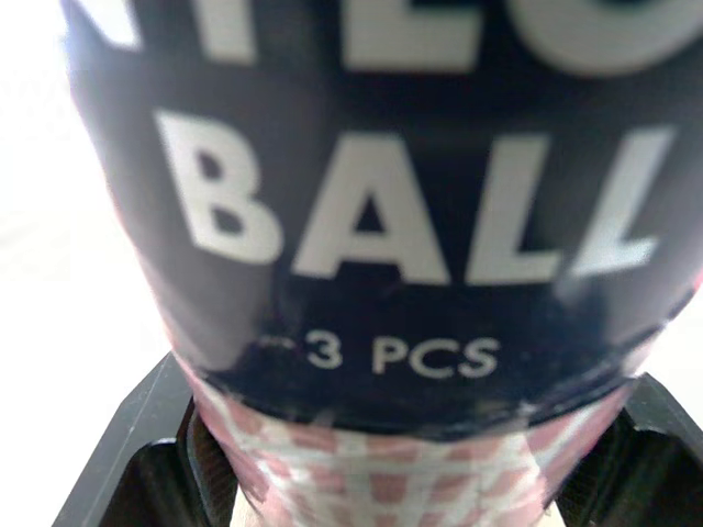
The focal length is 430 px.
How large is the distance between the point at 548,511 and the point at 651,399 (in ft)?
0.084

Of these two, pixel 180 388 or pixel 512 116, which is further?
pixel 180 388

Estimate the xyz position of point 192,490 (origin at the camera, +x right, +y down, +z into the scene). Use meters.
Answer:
(-0.024, 0.034, 0.064)

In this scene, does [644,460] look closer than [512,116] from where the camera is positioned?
No

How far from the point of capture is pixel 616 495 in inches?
2.49

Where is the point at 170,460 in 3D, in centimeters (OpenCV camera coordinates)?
(-2.6, 2.8, 6.0)

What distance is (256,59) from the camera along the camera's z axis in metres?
0.036

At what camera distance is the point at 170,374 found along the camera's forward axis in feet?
0.226

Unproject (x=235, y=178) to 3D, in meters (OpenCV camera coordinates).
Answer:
(-0.011, -0.008, 0.041)

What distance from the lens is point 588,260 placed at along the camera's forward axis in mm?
42

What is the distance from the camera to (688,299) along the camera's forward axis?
0.169ft

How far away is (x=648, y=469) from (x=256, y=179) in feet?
0.216

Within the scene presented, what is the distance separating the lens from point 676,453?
57mm

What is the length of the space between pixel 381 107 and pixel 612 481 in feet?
0.211

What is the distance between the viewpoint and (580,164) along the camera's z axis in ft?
0.119

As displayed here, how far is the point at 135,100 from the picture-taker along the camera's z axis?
0.134 ft

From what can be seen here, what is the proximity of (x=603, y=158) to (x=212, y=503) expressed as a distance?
7.1cm

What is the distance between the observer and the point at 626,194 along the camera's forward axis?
0.126ft

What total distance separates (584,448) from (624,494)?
11 mm

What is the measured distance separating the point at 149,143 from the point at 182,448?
4.2 cm

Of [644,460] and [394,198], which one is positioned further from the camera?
[644,460]
